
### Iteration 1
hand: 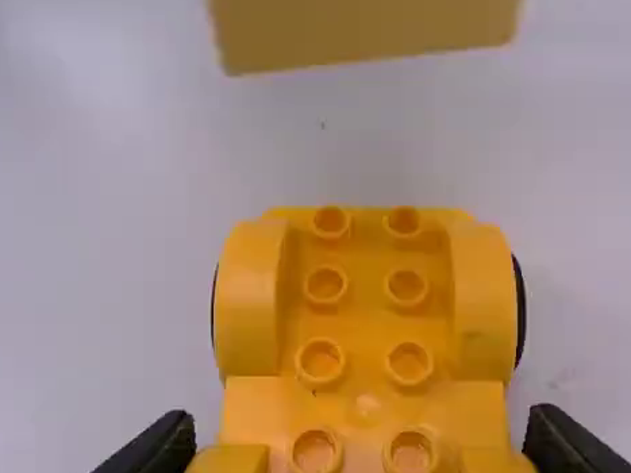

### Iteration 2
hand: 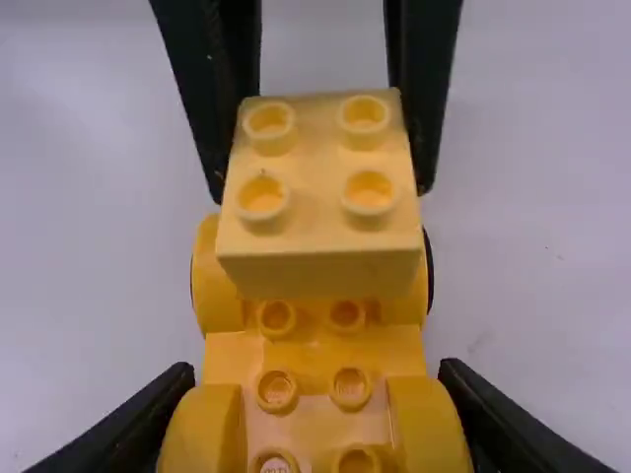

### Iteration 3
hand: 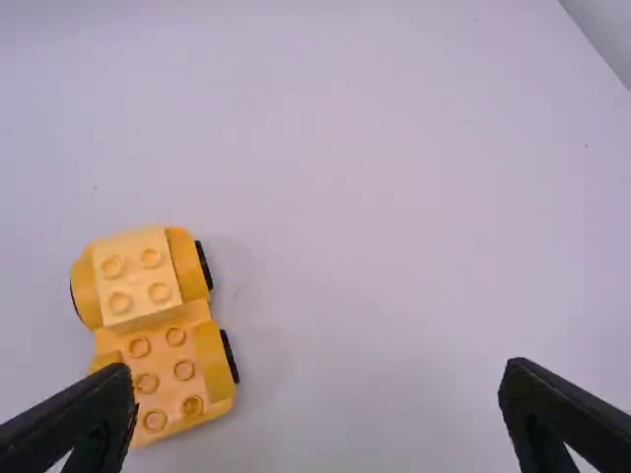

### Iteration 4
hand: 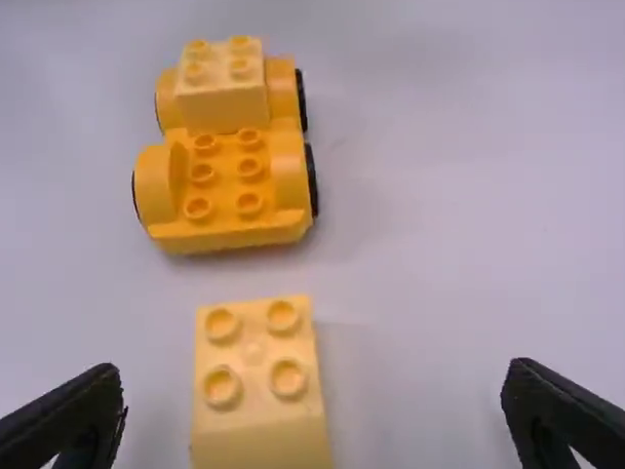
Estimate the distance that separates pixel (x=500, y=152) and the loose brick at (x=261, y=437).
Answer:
145 mm
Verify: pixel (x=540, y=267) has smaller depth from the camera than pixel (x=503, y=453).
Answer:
No
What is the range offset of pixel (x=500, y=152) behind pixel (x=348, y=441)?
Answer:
62 mm
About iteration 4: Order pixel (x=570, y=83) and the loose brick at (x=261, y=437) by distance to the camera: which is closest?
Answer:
The loose brick at (x=261, y=437)
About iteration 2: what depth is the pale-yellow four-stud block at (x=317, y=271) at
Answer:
65 mm
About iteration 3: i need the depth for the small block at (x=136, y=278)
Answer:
165 mm
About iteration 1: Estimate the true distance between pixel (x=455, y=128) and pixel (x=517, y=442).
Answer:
96 mm
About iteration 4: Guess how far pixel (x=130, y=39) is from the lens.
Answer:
244 mm
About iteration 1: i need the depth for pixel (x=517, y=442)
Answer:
107 mm
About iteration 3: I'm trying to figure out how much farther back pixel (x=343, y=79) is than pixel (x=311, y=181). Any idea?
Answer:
40 mm
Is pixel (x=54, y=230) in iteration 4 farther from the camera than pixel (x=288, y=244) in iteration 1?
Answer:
Yes
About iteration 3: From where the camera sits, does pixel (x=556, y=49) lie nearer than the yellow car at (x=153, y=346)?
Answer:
No
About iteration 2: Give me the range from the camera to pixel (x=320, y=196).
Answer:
65 mm
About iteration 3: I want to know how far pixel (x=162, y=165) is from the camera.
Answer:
232 mm
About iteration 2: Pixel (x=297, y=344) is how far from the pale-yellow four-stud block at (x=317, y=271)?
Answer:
28 mm
